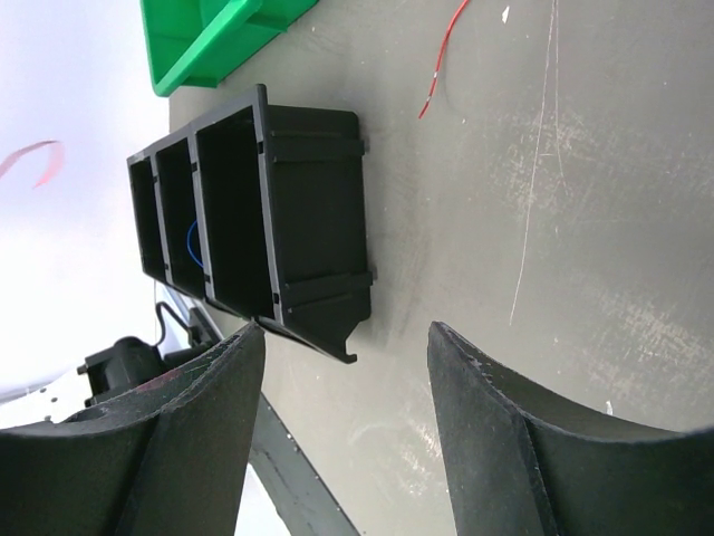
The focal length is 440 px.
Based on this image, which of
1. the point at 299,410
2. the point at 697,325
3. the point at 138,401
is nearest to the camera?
the point at 138,401

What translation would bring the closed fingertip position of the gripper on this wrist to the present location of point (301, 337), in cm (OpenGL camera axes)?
(-3.1, -2.2, -12.8)

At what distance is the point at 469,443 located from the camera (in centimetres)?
9.9

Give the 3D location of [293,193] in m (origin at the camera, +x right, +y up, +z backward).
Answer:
(-0.038, 0.047, -0.264)

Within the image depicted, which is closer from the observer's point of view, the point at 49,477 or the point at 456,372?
the point at 49,477

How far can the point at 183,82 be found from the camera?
1.412 ft

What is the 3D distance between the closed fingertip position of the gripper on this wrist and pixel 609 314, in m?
0.121

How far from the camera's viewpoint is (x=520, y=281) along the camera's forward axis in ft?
0.727

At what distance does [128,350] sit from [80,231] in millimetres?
299

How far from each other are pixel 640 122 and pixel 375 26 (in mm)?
174

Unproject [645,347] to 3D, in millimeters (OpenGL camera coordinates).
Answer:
(120, -32, -180)

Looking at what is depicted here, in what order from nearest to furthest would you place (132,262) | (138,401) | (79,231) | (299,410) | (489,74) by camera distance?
(138,401) → (489,74) → (299,410) → (79,231) → (132,262)

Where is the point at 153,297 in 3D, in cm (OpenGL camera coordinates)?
(-38.9, -4.9, -83.2)

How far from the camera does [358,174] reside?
0.986ft

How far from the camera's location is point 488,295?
0.239 m

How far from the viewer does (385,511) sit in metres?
0.345

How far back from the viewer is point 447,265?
0.257 metres

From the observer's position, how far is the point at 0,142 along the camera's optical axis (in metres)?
0.581

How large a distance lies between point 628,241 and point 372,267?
0.168 meters

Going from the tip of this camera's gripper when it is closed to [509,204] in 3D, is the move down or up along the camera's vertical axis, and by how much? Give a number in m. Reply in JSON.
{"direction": "up", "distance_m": 0.054}

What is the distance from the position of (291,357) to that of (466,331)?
226mm

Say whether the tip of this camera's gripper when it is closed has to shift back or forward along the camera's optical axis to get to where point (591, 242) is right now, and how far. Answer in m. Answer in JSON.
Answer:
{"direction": "forward", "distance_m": 0.042}

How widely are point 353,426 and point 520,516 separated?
1.010 ft

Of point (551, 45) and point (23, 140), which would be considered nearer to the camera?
point (551, 45)

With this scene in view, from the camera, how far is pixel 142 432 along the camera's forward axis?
0.063m

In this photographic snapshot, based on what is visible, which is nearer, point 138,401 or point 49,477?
point 49,477

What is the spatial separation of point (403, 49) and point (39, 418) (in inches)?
19.77
